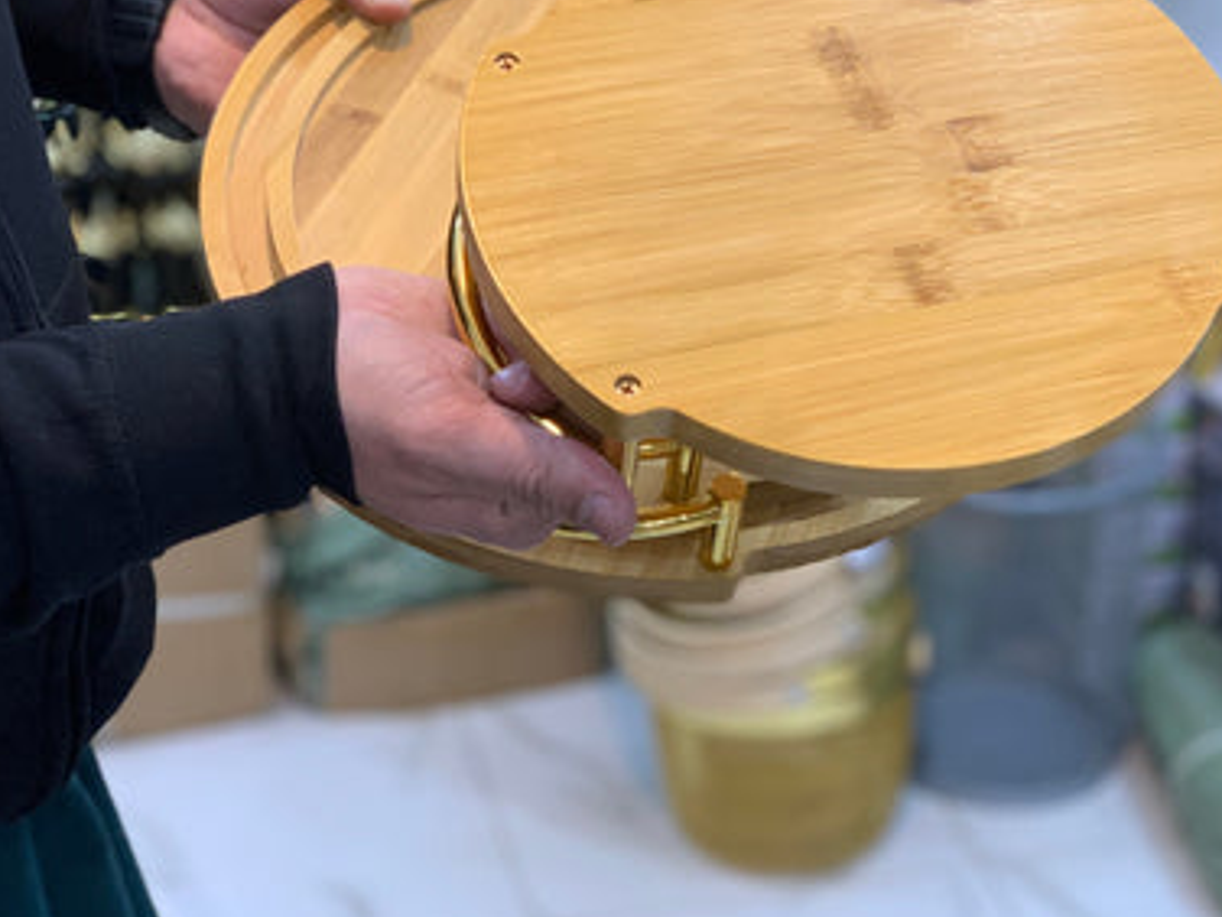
In the real scene, the surface at (453, 661) and the cardboard box at (440, 648) are separated by 0.02 metres, point to point.
The cardboard box at (440, 648) is more remote from the camera than the surface at (303, 47) by 1.37 metres.
The surface at (453, 661) sits 3.09 metres from the camera.
